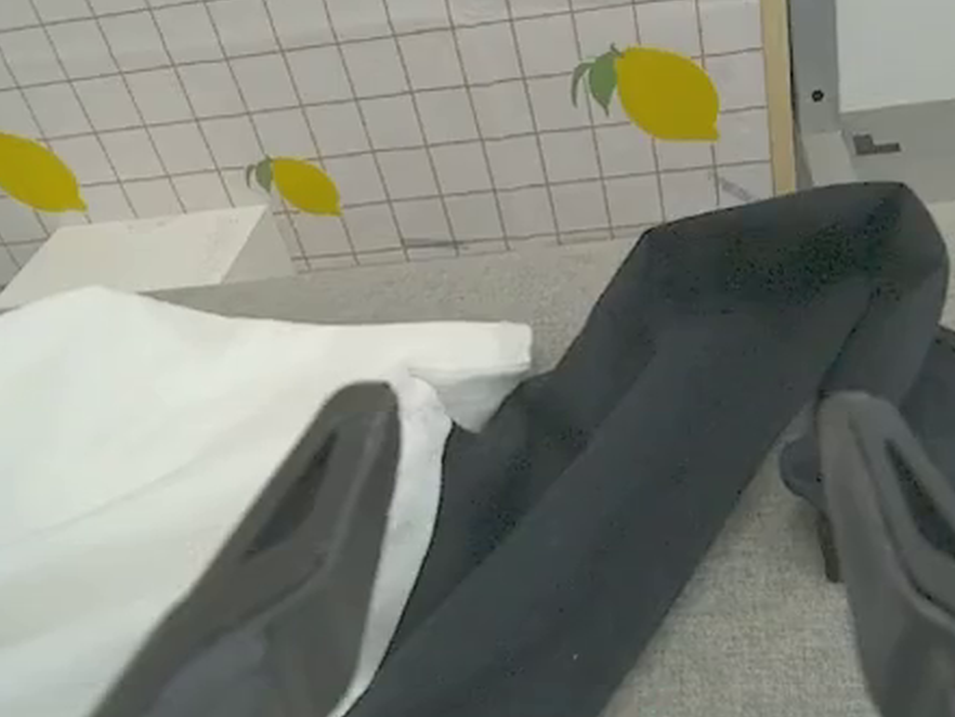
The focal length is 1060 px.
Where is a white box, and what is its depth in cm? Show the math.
Pixel: (146, 256)
Edge pixels: (20, 268), (283, 239)
Size in pixels = sqrt((283 - 20)**2 + (268 - 239)**2) = 265 px
Actual size ~ 24.2 cm
Distance from the camera = focal length * actual size / size in pixels = 1060 * 24.2 / 265 = 96.8 cm
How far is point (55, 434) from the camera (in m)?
0.308
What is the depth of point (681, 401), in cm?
27.8
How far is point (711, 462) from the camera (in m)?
0.269
